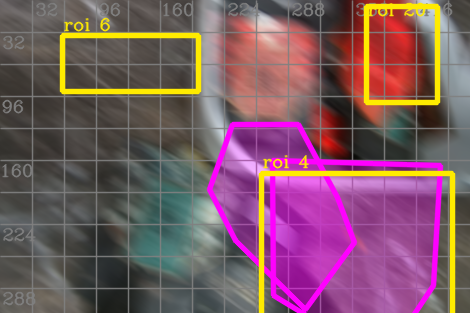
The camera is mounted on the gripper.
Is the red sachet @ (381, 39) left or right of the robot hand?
Right.
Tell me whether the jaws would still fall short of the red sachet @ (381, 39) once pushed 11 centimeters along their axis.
Yes.
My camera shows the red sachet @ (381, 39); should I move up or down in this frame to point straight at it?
Up.
